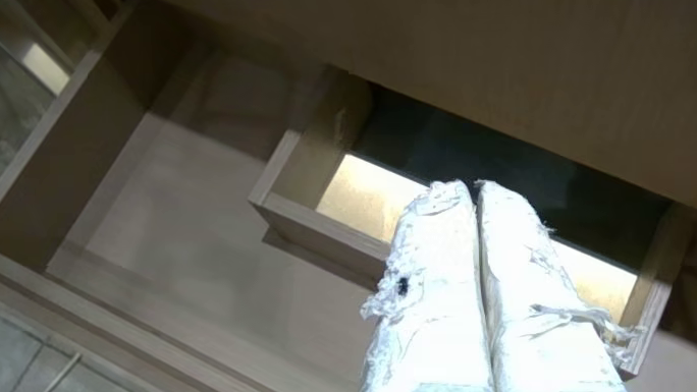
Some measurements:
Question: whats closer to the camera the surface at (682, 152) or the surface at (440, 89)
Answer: The surface at (682, 152)

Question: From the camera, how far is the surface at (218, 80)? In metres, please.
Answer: Approx. 0.859 meters

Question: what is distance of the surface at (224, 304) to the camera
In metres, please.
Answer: Approx. 0.751 meters

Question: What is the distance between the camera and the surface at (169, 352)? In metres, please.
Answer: Approx. 0.630 meters

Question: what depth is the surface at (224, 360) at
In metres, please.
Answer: Approx. 0.730 meters

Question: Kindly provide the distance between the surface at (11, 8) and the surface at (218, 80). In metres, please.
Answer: Approx. 0.229 meters

